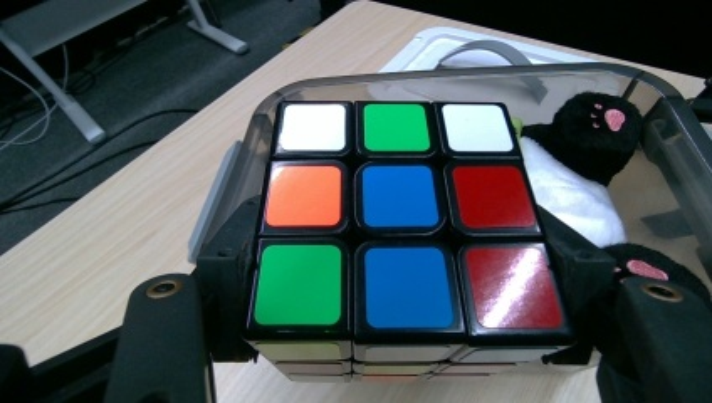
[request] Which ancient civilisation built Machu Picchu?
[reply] Machu Picchu was built by the Inca in the 15th century.
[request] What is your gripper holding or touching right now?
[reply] My gripper is holding a puzzle cube between its black fingers.
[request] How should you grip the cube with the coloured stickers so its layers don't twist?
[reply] Squeeze opposite faces evenly, without twisting.
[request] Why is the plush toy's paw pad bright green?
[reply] The plush toy's paw pad is actually pink, on a black paw.
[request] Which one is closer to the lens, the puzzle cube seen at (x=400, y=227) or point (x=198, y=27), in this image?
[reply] The puzzle cube seen at (x=400, y=227) sits closer.
